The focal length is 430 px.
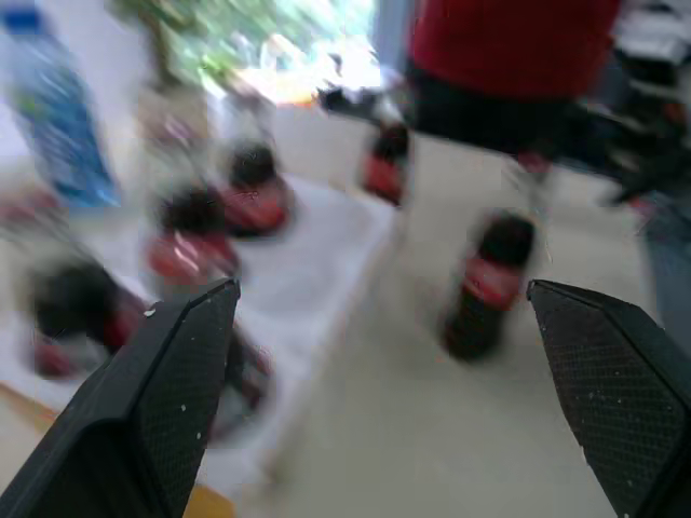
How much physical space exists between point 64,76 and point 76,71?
0.020 m

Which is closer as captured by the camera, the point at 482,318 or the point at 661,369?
the point at 661,369

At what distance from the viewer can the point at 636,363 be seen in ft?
0.214

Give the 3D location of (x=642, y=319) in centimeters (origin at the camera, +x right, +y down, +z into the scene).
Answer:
(5.2, 1.0, 7.2)

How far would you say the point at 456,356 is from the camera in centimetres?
34.7

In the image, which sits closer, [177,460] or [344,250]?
[177,460]

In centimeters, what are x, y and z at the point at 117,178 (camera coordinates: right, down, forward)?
(-26.2, -9.6, 49.1)

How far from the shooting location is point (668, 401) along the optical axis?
5.9 cm

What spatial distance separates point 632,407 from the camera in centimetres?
6.6

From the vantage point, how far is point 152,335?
0.068 m

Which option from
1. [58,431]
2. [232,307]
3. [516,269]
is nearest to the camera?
[58,431]

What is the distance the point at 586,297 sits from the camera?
8.2 cm

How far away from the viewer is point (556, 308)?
91mm

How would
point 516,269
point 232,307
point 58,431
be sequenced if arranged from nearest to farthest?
point 58,431, point 232,307, point 516,269

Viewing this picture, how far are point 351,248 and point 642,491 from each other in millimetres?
269

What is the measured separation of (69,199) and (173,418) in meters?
0.475

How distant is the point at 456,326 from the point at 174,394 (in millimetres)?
298

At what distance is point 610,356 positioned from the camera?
0.235ft

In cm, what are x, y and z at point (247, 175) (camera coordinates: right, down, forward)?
(-7.1, -6.4, 31.9)

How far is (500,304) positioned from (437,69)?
669mm

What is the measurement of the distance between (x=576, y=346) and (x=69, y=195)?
50.6cm

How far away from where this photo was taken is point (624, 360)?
0.223 feet

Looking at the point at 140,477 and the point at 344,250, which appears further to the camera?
the point at 344,250
